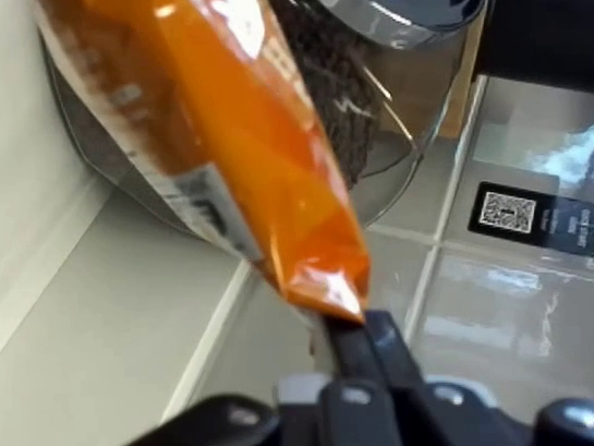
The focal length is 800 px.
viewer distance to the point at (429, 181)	56.3 cm
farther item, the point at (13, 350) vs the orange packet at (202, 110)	the point at (13, 350)
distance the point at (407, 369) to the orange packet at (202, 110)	5.8 cm
